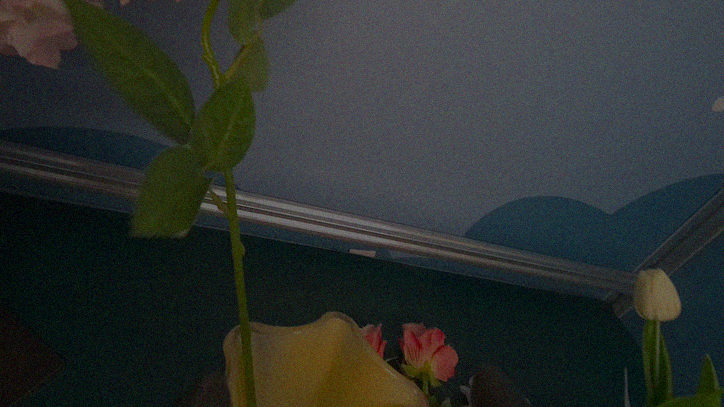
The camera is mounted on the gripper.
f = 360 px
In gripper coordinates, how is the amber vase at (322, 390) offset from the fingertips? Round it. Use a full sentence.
Your fingertips get to the amber vase at (322, 390) if you move the hand 0.02 metres left, 0.14 metres down and 0.09 metres forward.
